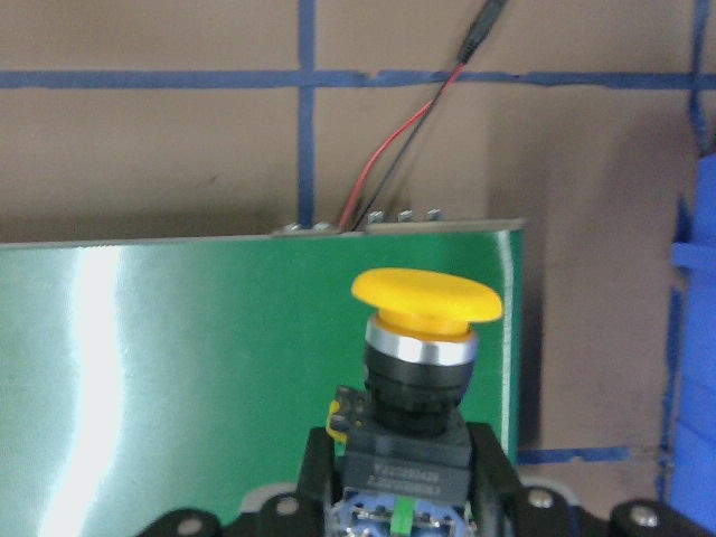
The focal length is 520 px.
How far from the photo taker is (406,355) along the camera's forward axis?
0.440 ft

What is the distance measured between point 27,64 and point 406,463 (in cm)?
30.9

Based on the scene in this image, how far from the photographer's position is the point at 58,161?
304mm

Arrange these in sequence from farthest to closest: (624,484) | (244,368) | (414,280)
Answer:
(624,484) > (244,368) > (414,280)

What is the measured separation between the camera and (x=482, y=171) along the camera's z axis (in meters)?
0.318

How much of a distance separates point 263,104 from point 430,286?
207 millimetres

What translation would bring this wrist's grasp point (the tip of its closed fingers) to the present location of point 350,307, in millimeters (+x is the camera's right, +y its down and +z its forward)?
(-16, -39, 93)

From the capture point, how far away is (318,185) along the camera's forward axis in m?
0.314

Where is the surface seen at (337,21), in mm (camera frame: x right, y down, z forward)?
(-13, -143, 301)

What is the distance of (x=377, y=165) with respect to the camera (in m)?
0.314

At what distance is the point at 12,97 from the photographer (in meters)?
0.298

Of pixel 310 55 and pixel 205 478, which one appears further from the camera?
pixel 310 55

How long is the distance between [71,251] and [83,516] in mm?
134

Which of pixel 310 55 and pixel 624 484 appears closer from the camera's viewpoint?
pixel 310 55

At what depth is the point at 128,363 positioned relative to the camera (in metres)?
0.252

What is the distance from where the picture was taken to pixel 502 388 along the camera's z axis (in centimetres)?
26.6

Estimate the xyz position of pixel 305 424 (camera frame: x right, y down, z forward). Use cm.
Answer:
(-2.7, 7.8, 26.1)

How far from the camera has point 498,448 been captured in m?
0.140

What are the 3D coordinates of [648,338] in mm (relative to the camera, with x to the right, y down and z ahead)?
(187, 46, 338)

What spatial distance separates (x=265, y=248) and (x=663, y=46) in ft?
0.880

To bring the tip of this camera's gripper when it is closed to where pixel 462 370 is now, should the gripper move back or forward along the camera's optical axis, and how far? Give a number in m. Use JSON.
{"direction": "back", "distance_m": 0.022}

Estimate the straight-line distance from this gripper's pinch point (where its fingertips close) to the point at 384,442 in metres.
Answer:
0.030

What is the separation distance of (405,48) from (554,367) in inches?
8.66

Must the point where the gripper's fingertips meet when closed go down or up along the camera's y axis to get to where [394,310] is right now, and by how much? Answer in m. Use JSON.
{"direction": "up", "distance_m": 0.046}

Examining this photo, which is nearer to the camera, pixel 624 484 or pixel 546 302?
pixel 546 302

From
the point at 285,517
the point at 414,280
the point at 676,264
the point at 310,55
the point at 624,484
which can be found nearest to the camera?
the point at 285,517

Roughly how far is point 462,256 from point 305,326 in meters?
0.083
